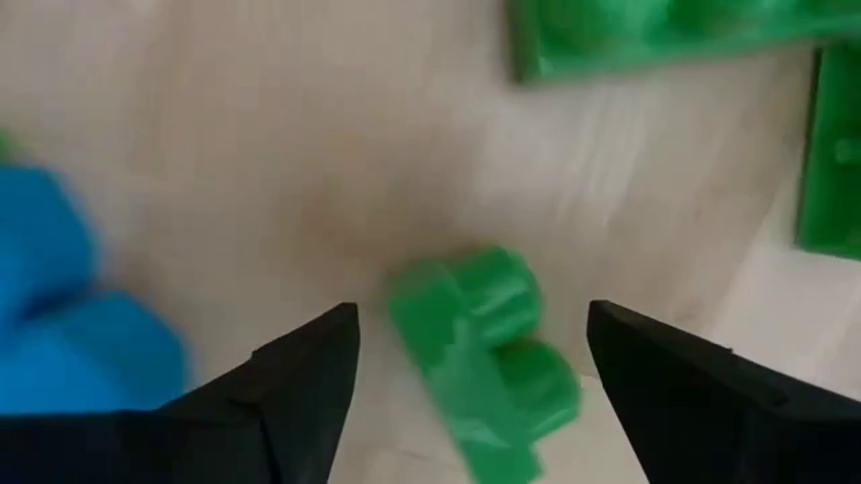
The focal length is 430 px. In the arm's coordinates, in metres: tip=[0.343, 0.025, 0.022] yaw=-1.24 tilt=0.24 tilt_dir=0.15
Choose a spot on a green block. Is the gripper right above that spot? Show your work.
Green block: pixel (464, 301)
Spot straight below the gripper: (476, 316)
Gap right in the image ≈ -0.003 m
Gap up in the image ≈ 0.004 m
Image right, in the arm's axes = (cos(yaw), sin(yaw)) = (cos(-1.24), sin(-1.24)) = (0.325, -0.946)
Image up, in the arm's axes = (-sin(yaw), cos(yaw)) = (0.946, 0.325)
Move = gap right × image right + gap up × image up = -0.003 × (0.325, -0.946) + 0.004 × (0.946, 0.325) = (0.003, 0.004) m
Goal = tip + move = (0.343, 0.025) + (0.003, 0.004) = (0.346, 0.029) m
Length of the move = √(0.003² + 0.004²) = 0.005 m
Lined up (within 0.02 m)? 0.005 < 0.02, so yes
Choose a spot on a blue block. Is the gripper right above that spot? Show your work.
Blue block: pixel (46, 241)
Spot straight below the gripper: (476, 316)
Gap right in the image ≈ -0.116 m
Gap up in the image ≈ 0.017 m
Image right, in the arm's axes = (cos(yaw), sin(yaw)) = (cos(-1.24), sin(-1.24)) = (0.325, -0.946)
Image up, in the arm's axes = (-sin(yaw), cos(yaw)) = (0.946, 0.325)
Move = gap right × image right + gap up × image up = -0.116 × (0.325, -0.946) + 0.017 × (0.946, 0.325) = (-0.022, 0.115) m
Goal = tip + move = (0.343, 0.025) + (-0.022, 0.115) = (0.321, 0.140) m
Length of the move = √((-0.022)² + 0.115²) = 0.117 m
Lined up (within 0.02 m)? 0.117 ≥ 0.02, so no
